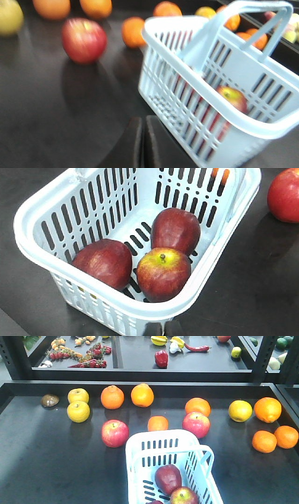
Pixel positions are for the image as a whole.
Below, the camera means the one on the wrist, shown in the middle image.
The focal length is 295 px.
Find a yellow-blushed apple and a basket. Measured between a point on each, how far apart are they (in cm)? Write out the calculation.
Yellow-blushed apple: at (164, 273), depth ~ 36.1 cm
Basket: at (50, 191), depth ~ 32.1 cm
Difference in the image plane ~ 15.2 cm
Depth difference = 36.1 - 32.1 = 4.0 cm
Total distance = sqrt(difference in the image plane**2 + depth difference**2) = sqrt(15.2**2 + 4.0**2) = 15.7 cm
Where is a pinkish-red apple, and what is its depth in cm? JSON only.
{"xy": [296, 193], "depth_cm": 49.2}
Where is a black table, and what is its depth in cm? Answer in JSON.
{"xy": [257, 309], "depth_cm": 44.6}
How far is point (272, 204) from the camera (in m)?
0.521
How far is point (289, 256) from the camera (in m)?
0.517
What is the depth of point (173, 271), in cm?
36.3
